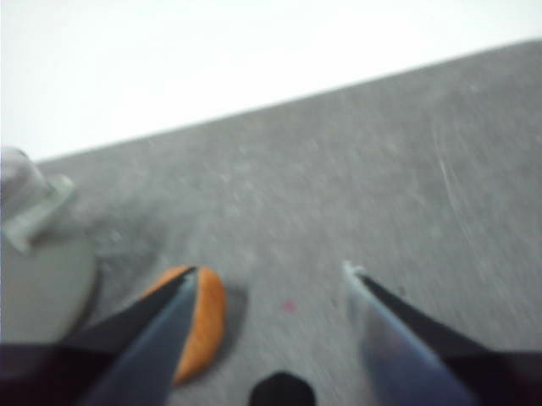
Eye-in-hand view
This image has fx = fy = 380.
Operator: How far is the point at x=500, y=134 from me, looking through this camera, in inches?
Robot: 17.5
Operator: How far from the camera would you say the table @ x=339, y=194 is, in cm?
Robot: 43.0
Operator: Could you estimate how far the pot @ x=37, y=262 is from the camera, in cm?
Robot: 30.0
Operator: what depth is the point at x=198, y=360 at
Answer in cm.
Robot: 26.4
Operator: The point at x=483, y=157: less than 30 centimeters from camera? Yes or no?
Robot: no
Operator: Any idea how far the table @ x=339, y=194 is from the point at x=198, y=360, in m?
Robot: 0.238
